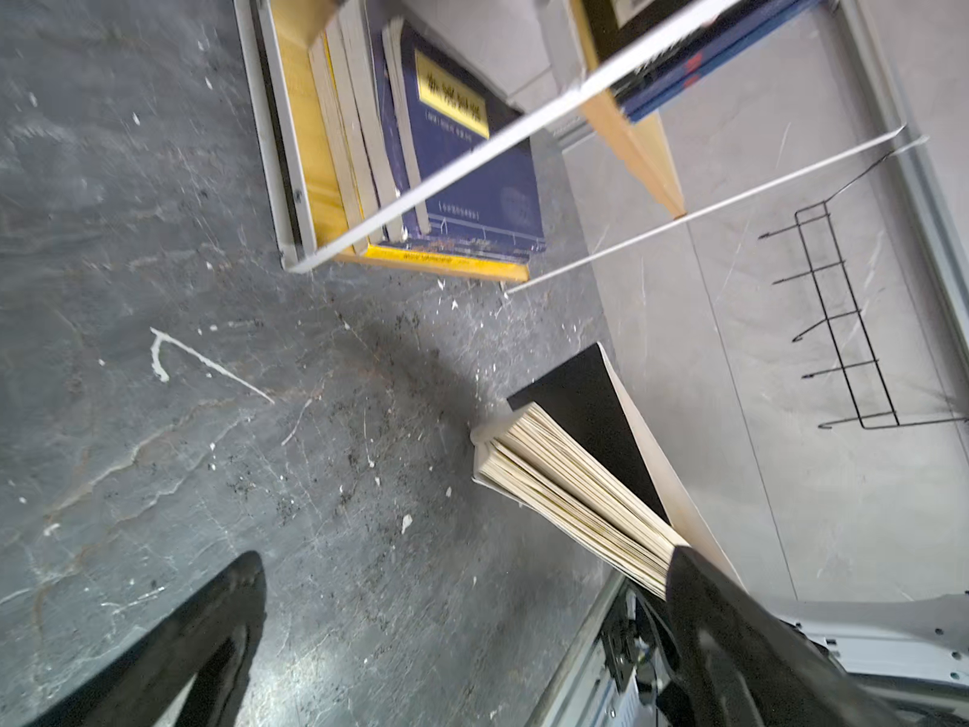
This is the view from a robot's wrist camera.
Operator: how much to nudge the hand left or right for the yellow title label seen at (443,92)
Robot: Left by 1.7cm.
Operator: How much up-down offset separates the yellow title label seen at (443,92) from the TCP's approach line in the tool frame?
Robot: Up by 10.9cm.
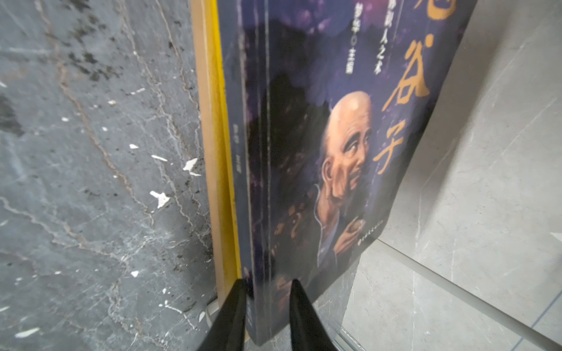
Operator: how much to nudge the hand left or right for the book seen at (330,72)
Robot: Right by 2.2cm.
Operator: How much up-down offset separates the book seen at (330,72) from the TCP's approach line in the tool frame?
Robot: Up by 8.7cm.
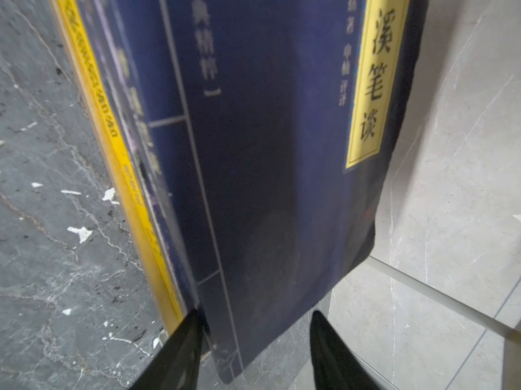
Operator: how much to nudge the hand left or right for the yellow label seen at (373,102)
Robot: Right by 5.1cm.
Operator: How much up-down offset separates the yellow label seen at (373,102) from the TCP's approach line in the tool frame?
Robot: Up by 7.9cm.
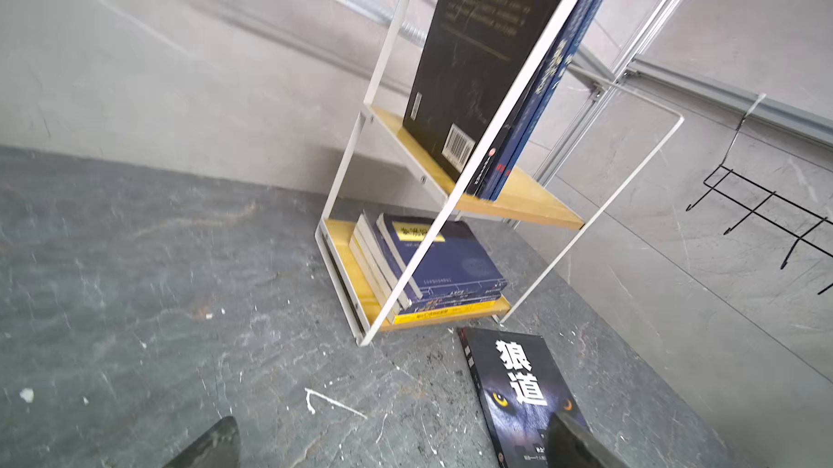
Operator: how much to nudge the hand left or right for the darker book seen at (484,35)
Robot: Right by 7.6cm.
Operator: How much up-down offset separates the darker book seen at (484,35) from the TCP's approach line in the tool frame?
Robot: Up by 13.1cm.
